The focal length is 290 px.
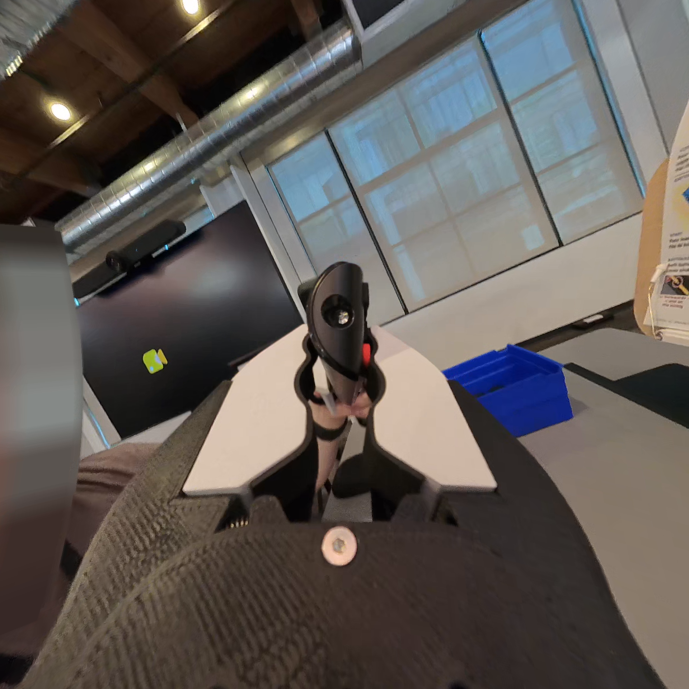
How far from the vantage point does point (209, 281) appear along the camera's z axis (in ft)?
5.636

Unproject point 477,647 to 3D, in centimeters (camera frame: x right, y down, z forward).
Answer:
(1.8, 4.1, 4.0)

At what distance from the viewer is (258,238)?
161.3 cm

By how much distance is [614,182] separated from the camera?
2.561 meters

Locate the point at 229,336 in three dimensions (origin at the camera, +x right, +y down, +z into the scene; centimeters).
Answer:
(-70.2, -4.7, 176.5)

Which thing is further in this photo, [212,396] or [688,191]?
[688,191]

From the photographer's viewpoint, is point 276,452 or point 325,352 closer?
point 276,452

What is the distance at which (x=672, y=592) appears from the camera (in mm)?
251

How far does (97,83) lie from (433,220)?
293.7cm

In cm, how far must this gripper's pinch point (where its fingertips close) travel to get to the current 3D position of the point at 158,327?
206.9

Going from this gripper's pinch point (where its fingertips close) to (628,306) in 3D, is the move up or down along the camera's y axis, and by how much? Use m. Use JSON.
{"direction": "up", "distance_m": 0.333}

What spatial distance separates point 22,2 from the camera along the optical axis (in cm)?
115.3

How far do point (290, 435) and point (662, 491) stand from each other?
477mm

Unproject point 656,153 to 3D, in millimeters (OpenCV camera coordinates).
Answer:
(2608, -1593, 2414)

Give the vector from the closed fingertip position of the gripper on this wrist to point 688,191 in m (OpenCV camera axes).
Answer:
(0.404, -0.172, 0.192)

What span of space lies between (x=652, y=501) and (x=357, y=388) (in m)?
0.432

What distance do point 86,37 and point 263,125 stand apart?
1072 millimetres

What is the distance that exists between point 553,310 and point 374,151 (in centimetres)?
231.0

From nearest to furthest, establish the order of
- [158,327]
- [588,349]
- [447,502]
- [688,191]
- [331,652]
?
[331,652] < [447,502] < [688,191] < [588,349] < [158,327]

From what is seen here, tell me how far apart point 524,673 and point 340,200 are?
3314mm

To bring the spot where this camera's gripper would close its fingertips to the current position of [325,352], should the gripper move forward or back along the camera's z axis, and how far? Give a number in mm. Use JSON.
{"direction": "back", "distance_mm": 43}

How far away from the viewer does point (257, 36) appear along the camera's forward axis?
2.368 m

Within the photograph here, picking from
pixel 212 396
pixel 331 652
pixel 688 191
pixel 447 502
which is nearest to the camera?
pixel 331 652

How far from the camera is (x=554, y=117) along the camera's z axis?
255.5 cm

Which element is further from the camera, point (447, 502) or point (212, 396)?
point (212, 396)

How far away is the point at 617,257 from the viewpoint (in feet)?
8.490

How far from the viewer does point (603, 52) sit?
235.0 cm
